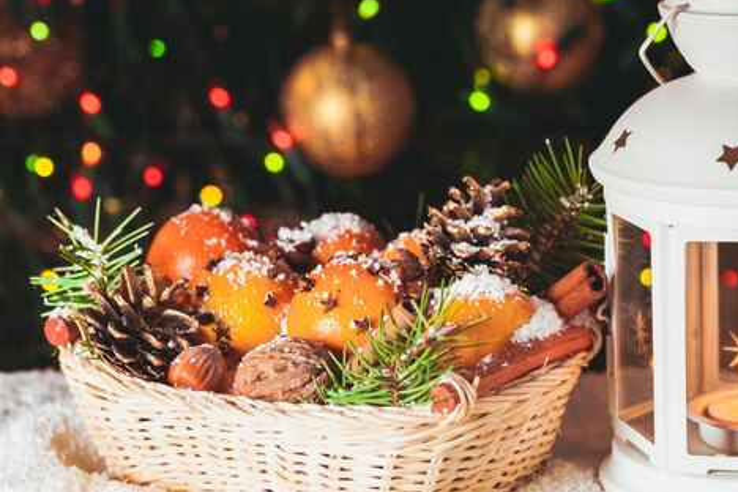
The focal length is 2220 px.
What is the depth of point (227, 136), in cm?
144.6
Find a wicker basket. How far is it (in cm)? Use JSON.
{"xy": [322, 447], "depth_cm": 79.8}
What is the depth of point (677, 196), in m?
0.79
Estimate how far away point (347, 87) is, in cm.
125.5
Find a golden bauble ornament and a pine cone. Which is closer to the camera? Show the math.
Golden bauble ornament: pixel (347, 108), depth ≈ 125.6 cm
Pine cone: pixel (141, 324), depth ≈ 84.0 cm
Comparison: 84.0 < 125.6
Closer: pine cone
